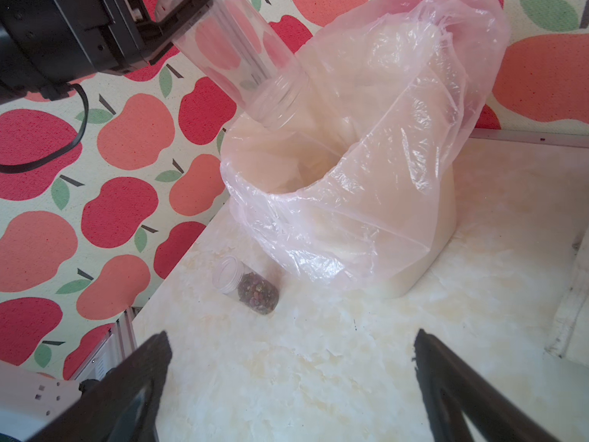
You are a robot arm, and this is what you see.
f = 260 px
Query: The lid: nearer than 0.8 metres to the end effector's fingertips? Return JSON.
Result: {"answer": true}
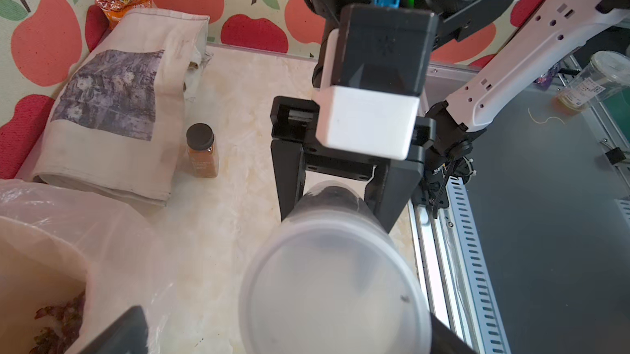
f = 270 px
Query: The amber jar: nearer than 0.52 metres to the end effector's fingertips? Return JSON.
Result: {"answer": true}
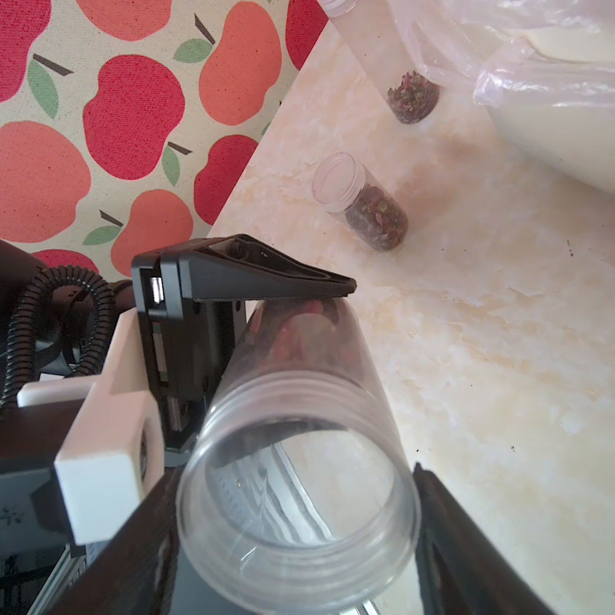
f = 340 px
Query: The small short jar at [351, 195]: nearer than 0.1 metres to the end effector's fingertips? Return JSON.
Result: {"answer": false}
